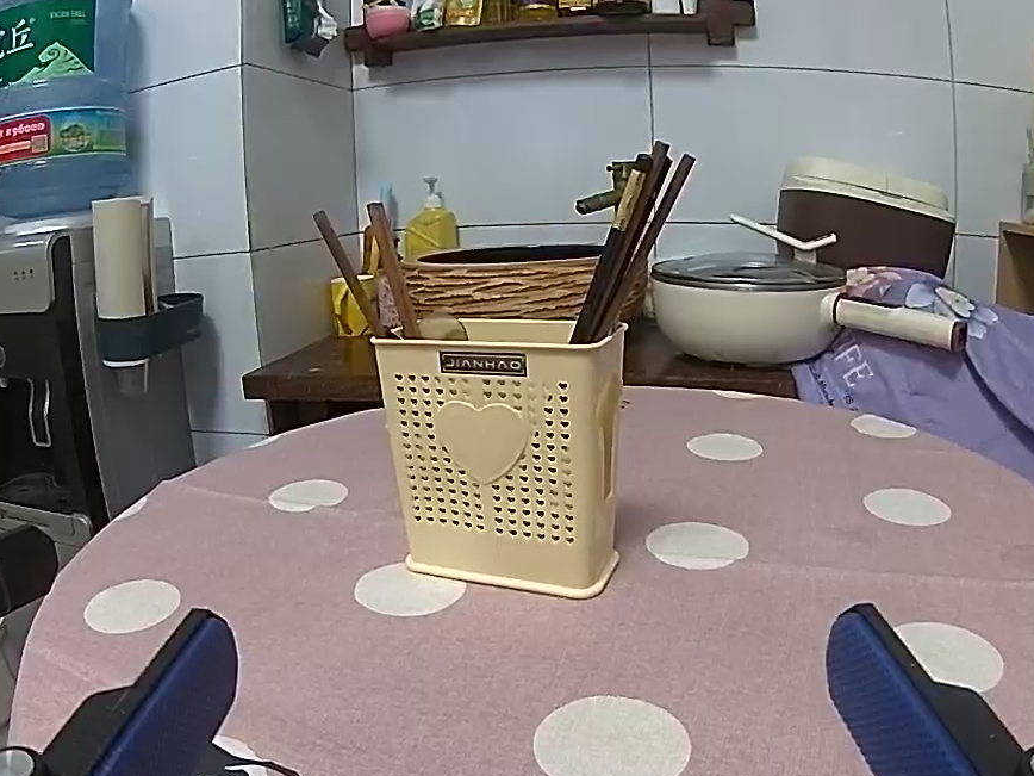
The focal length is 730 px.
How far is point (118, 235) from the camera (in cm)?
87.8
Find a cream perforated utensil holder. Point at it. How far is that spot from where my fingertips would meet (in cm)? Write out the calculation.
Where the fingertips would meet: at (534, 599), depth ≈ 12.9 cm
Cream perforated utensil holder: at (500, 421), depth ≈ 41.9 cm
Ahead = object depth - fingertip depth = 41.9 - 12.9 = 29.0 cm
Right of the fingertips ≈ -1.7 cm
Down from the fingertips ≈ -2.3 cm
Distance = √(ahead² + right² + down²) = √(29.0² + (-1.7)² + (-2.3)²) = 29.1 cm
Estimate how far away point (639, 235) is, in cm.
38.0
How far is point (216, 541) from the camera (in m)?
0.519
